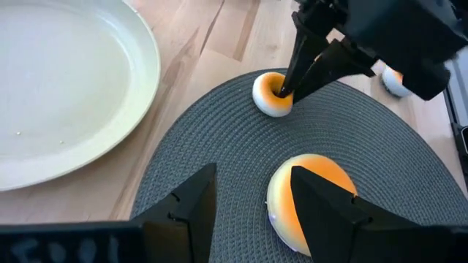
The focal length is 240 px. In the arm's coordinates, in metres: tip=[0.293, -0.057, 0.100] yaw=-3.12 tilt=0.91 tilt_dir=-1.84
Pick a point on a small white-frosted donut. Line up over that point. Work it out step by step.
Small white-frosted donut: at (275, 106)
Going straight down, the gripper lands at: (207, 213)
Error right in the picture ≈ 0.056 m
Error up in the picture ≈ 0.100 m
Picture right, in the arm's axes = (cos(yaw), sin(yaw)) = (cos(-3.12), sin(-3.12)) = (-1.000, -0.022)
Picture up, in the arm's axes = (-sin(yaw), cos(yaw)) = (0.022, -1.000)
Move = error right · picture right + error up · picture up = 0.056 · (-1.000, -0.022) + 0.100 · (0.022, -1.000) = (-0.054, -0.101) m
New position = tip + move = (0.293, -0.057) + (-0.054, -0.101) = (0.239, -0.158) m
Distance to move = √((-0.054)² + (-0.101)²) = 0.115 m
Already lined up (within 0.02 m)? 0.115 ≥ 0.02, so no
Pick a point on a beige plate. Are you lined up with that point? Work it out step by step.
Beige plate: at (80, 66)
Going straight down, the gripper lands at: (207, 213)
Error right in the picture ≈ -0.122 m
Error up in the picture ≈ 0.114 m
Picture right, in the arm's axes = (cos(yaw), sin(yaw)) = (cos(-3.12), sin(-3.12)) = (-1.000, -0.022)
Picture up, in the arm's axes = (-sin(yaw), cos(yaw)) = (0.022, -1.000)
Move = error right · picture right + error up · picture up = -0.122 · (-1.000, -0.022) + 0.114 · (0.022, -1.000) = (0.125, -0.111) m
New position = tip + move = (0.293, -0.057) + (0.125, -0.111) = (0.418, -0.168) m
Distance to move = √(0.125² + (-0.111)²) = 0.167 m
Lined up (within 0.02 m)? 0.167 ≥ 0.02, so no
